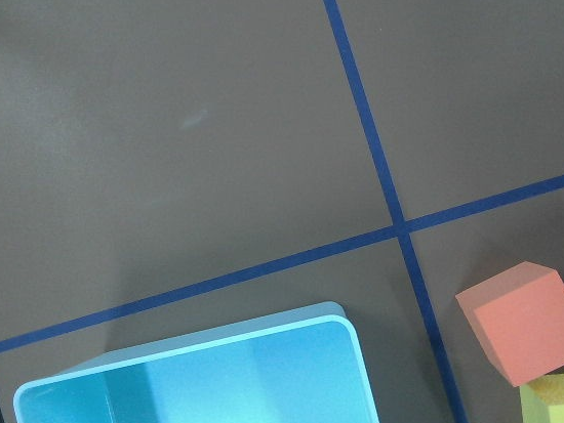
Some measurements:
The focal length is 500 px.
### Work out how far pixel (138, 210) is from the camera's viewpoint. (Unit: centimeters) Use a full sentence.
Pixel (138, 210) appears at a camera distance of 44.7cm.

### Pixel (274, 369) and pixel (138, 210): distance? (Unit: centimeters) Use a full sentence.
Measured in 3D, the distance from pixel (274, 369) to pixel (138, 210) is 17.9cm.

### So how far is pixel (437, 96) from pixel (46, 16)? (Unit: centimeters) Use a full sentence.
A straight line from pixel (437, 96) to pixel (46, 16) would be 35.2cm long.

### Find the depth of pixel (274, 369). (Unit: centimeters) Use a full sentence.
Pixel (274, 369) lies at roughly 42.1cm from the camera.

